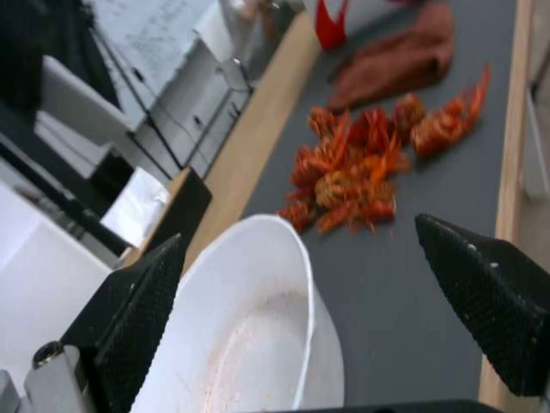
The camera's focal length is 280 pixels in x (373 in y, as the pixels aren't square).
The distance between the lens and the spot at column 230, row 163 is 62.4 cm.
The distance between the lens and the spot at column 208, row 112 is 333.7 cm.
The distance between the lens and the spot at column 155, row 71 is 287.0 cm.
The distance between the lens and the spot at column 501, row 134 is 28.7 cm.
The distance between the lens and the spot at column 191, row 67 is 308.6 cm.
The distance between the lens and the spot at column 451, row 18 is 40.6 cm.
